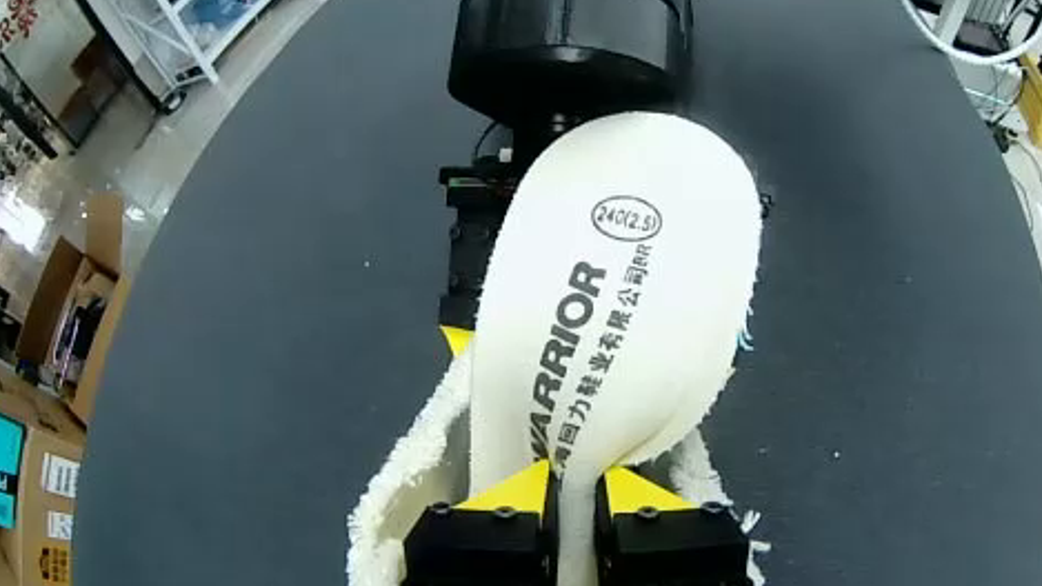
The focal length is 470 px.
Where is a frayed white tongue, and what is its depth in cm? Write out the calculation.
Location: (623, 267)
Opposite edges: (471, 387), (669, 446)
Size in pixels = √((669 - 471)² + (446 - 387)²) = 207 px
Actual size ≈ 4.5 cm
Distance from the camera = focal length · actual size / size in pixels = 470 · 4.5 / 207 = 10.2 cm
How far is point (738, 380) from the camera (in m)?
0.194
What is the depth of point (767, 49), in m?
0.293
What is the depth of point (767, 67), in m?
0.283
